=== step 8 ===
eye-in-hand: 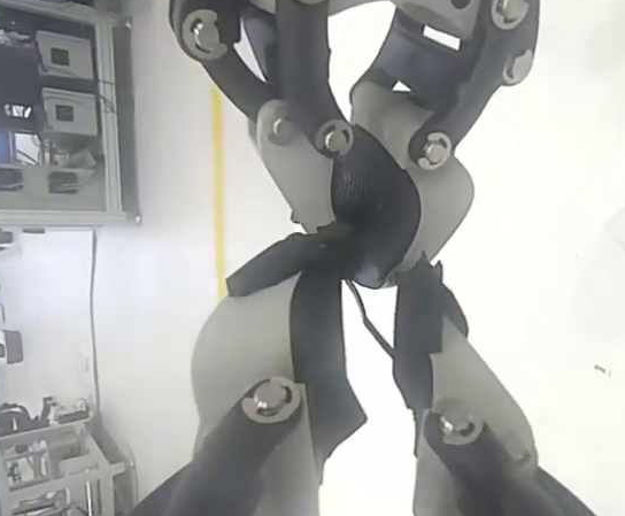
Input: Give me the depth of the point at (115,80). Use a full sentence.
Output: The camera is separated from the point at (115,80) by 3.29 meters.
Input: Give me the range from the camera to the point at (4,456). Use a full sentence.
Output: The depth of the point at (4,456) is 4.20 meters.
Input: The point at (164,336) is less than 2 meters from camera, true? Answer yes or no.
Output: no
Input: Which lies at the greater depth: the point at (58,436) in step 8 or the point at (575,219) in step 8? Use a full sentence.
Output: Comparing the point at (58,436) in step 8 with the point at (575,219) in step 8, the object at greater depth is the point at (58,436) in step 8.
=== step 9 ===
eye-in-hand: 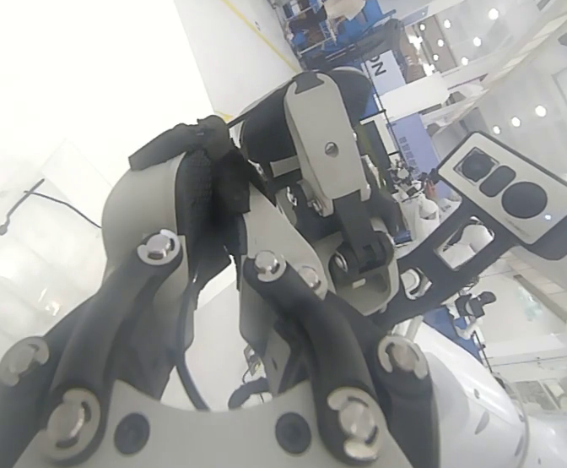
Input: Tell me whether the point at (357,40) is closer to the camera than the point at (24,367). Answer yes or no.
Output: no
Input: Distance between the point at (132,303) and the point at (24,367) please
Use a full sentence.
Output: Measured in 3D, the distance from the point at (132,303) to the point at (24,367) is 0.02 meters.
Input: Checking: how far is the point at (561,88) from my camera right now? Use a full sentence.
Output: From the lens, the point at (561,88) is about 5.96 meters away.
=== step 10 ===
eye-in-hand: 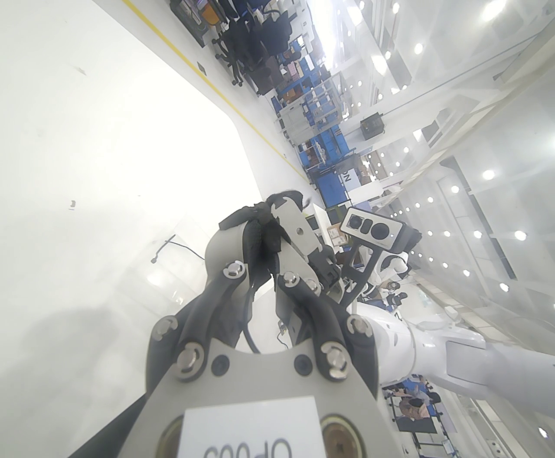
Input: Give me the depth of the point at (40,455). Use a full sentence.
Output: The range from the camera to the point at (40,455) is 0.14 meters.
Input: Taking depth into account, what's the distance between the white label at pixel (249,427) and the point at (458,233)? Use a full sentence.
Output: The 3D distance between the white label at pixel (249,427) and the point at (458,233) comes to 7.56 meters.
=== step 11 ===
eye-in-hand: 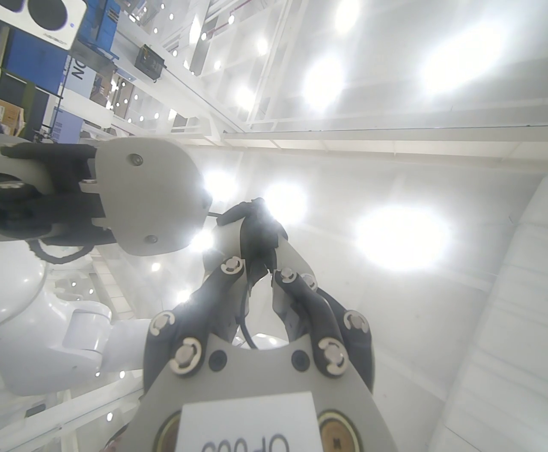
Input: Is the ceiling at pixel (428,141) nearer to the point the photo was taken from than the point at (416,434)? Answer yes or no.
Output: yes
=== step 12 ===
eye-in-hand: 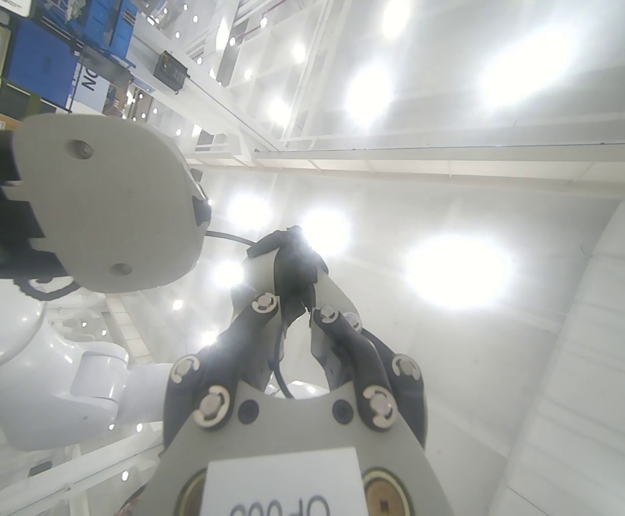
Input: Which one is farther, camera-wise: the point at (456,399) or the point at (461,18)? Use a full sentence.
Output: Checking the point at (456,399) against the point at (461,18), the farther from the camera turns out to be the point at (456,399).
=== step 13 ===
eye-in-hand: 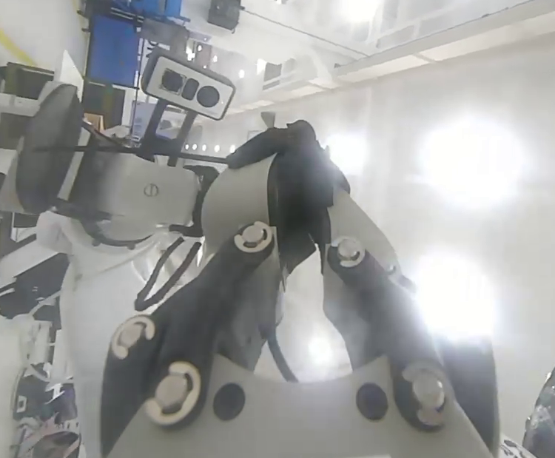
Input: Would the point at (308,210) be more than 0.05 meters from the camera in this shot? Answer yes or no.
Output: yes
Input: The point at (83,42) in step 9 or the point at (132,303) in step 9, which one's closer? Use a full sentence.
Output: Between the point at (132,303) in step 9 and the point at (83,42) in step 9, the lens is nearest to the point at (132,303) in step 9.
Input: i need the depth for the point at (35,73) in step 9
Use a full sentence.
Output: The depth of the point at (35,73) in step 9 is 0.28 meters.
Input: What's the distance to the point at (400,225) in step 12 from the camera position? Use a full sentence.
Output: The camera's distance to the point at (400,225) in step 12 comes out to 4.41 meters.
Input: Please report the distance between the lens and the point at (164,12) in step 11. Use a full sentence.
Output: The depth of the point at (164,12) in step 11 is 4.52 meters.
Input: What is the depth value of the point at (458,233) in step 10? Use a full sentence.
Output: The z-distance from the camera to the point at (458,233) in step 10 is 5.40 meters.
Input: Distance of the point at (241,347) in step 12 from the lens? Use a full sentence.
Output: Along the camera's viewing axis, the point at (241,347) in step 12 is 0.08 meters out.
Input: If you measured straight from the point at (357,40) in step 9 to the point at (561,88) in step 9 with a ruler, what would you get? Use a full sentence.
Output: The 3D distance between the point at (357,40) in step 9 and the point at (561,88) in step 9 comes to 3.08 meters.
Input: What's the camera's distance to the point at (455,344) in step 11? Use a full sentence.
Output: From where the picture was taken, the point at (455,344) in step 11 is about 3.90 meters away.
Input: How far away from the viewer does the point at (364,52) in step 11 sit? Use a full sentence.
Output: Measured from the camera, the point at (364,52) in step 11 is 3.85 meters away.
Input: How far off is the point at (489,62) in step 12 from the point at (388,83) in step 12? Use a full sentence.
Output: The direct distance between the point at (388,83) in step 12 and the point at (489,62) in step 12 works out to 1.49 meters.
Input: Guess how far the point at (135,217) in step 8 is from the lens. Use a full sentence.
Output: From where the picture was taken, the point at (135,217) in step 8 is about 3.42 meters away.
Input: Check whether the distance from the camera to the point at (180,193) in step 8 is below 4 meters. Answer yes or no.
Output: yes
